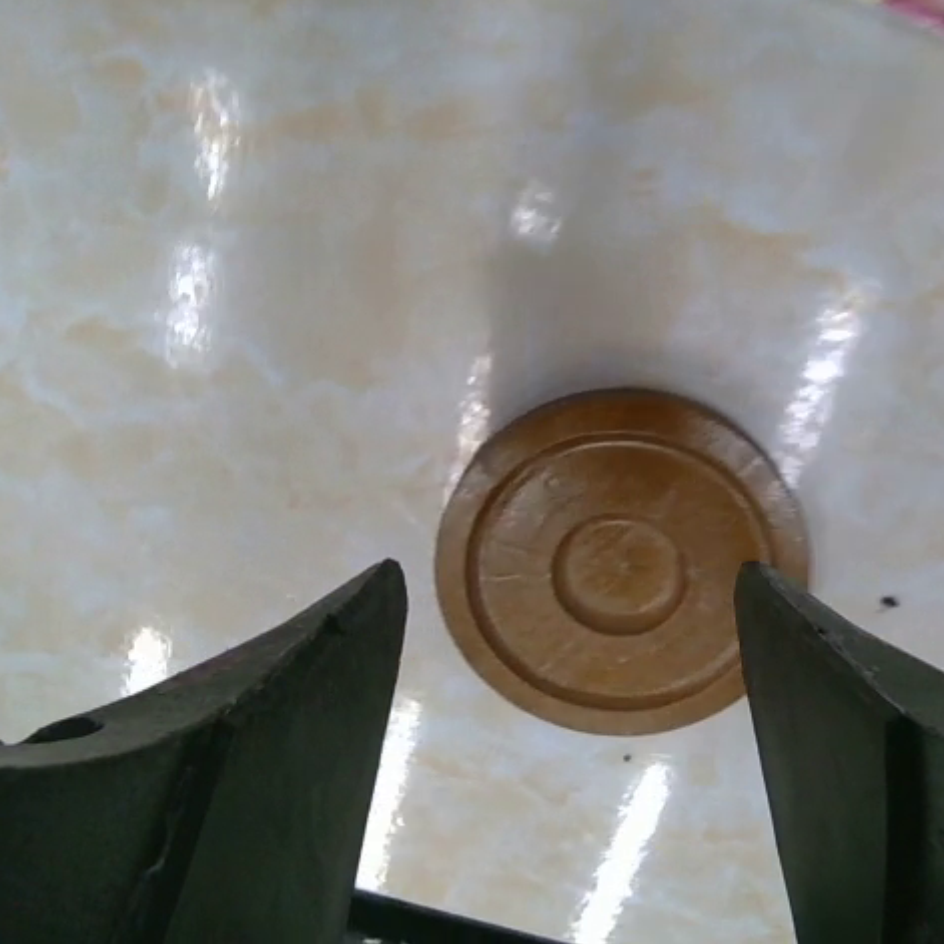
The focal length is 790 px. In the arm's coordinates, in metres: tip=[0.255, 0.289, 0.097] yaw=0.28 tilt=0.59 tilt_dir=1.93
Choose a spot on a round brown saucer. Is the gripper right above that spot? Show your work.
Round brown saucer: pixel (602, 524)
Spot straight below the gripper: (587, 468)
Gap right in the image ≈ 0.004 m
Gap up in the image ≈ -0.018 m
Image right, in the arm's axes = (cos(yaw), sin(yaw)) = (cos(0.28), sin(0.28)) = (0.961, 0.276)
Image up, in the arm's axes = (-sin(yaw), cos(yaw)) = (-0.276, 0.961)
Move = gap right × image right + gap up × image up = 0.004 × (0.961, 0.276) + (-0.018) × (-0.276, 0.961) = (0.009, -0.016) m
Goal = tip + move = (0.255, 0.289) + (0.009, -0.016) = (0.264, 0.273) m
Length of the move = √(0.009² + (-0.016)²) = 0.018 m
Lined up (within 0.02 m)? 0.018 < 0.02, so yes
